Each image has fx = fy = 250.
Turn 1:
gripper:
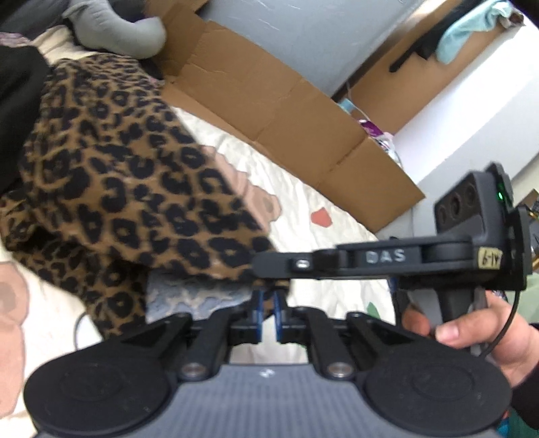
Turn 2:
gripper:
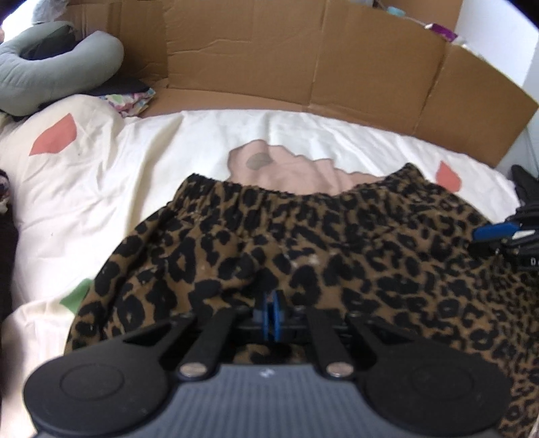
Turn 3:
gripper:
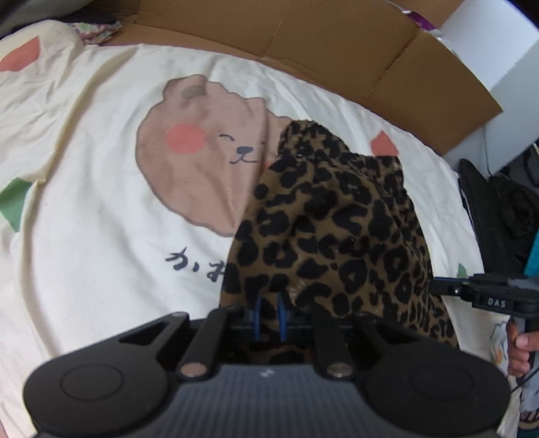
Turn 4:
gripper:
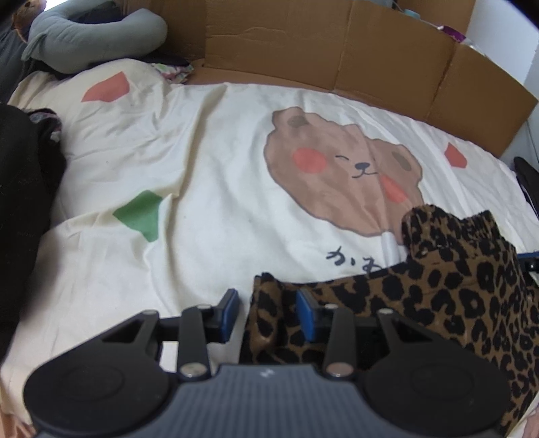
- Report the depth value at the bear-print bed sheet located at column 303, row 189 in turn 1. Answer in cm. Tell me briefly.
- Looks like 61.5 cm.
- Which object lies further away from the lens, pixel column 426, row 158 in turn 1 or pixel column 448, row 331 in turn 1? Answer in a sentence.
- Pixel column 426, row 158 in turn 1 is the farther one.
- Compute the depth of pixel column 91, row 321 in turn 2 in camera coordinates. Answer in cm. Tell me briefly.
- Close to 11.8 cm.
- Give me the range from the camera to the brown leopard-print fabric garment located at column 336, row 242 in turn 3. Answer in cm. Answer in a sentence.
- It's 17.9 cm away.
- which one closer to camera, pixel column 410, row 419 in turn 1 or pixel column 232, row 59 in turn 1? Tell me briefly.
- Should be pixel column 410, row 419 in turn 1.
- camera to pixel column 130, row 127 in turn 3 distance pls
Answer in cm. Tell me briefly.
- Close to 19.0 cm.
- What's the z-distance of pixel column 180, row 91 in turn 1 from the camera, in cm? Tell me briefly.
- 61.7 cm or so.
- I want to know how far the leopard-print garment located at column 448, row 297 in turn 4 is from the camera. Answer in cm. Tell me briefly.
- About 14.0 cm.
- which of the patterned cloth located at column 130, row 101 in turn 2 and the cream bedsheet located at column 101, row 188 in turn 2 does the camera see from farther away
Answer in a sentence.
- The patterned cloth is the more distant one.
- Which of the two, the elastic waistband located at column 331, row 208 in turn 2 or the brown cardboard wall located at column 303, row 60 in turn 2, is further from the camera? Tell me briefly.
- The brown cardboard wall, I'd say.
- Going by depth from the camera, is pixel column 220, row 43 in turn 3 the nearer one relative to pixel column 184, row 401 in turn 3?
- nope
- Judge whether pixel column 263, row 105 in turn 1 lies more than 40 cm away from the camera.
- yep
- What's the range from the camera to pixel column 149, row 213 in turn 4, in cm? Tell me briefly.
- Approximately 18.8 cm.
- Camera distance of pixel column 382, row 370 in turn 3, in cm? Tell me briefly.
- About 5.6 cm.
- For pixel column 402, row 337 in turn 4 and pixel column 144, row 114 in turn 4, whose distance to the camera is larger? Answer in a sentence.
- That's pixel column 144, row 114 in turn 4.
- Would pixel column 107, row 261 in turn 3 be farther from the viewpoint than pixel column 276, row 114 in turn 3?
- nope
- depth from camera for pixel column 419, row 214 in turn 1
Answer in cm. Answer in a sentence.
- The camera is 63.5 cm from pixel column 419, row 214 in turn 1.
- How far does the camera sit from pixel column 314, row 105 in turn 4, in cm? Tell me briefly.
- Maybe 32.9 cm.
